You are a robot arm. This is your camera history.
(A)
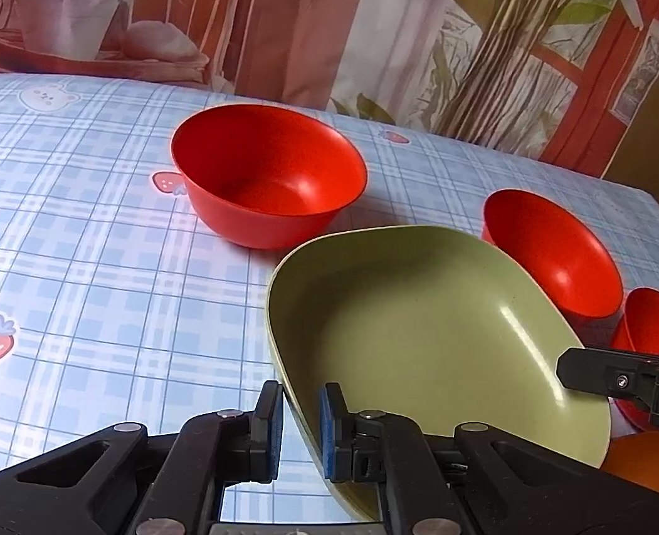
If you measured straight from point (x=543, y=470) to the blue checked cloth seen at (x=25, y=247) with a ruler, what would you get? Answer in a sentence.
Measured point to point, point (x=543, y=470) and the blue checked cloth seen at (x=25, y=247) are 26.3cm apart.

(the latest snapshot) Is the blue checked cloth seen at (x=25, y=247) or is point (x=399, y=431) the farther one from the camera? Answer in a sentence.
Of the blue checked cloth seen at (x=25, y=247) and point (x=399, y=431), the camera is farther from the blue checked cloth seen at (x=25, y=247).

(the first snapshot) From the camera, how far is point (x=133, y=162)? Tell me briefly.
The camera sees point (x=133, y=162) at a depth of 30.0cm.

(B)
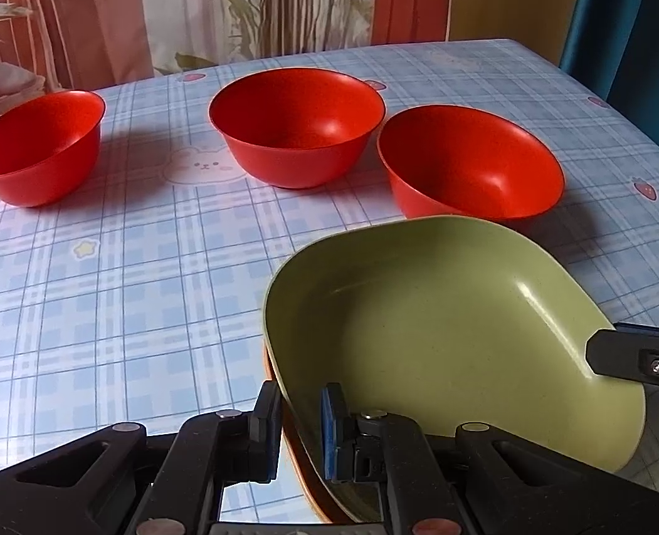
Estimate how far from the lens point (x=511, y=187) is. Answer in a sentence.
From where the picture was taken, point (x=511, y=187) is about 28.7cm away.

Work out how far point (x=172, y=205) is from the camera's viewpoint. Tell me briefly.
Along the camera's viewing axis, point (x=172, y=205) is 28.8cm out.

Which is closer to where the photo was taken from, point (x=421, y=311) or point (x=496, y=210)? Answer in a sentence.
Comparing point (x=421, y=311) with point (x=496, y=210), the nearer to the camera is point (x=421, y=311).

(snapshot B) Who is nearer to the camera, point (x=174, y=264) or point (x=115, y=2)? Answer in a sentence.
Between point (x=174, y=264) and point (x=115, y=2), the one that comes first in depth is point (x=174, y=264).

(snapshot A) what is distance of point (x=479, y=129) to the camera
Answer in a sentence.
From where the picture was taken, point (x=479, y=129) is about 54.2cm away.

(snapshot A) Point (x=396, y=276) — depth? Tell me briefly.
The distance from the camera to point (x=396, y=276) is 20.5cm.

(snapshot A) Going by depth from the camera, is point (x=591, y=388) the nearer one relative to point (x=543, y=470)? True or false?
False

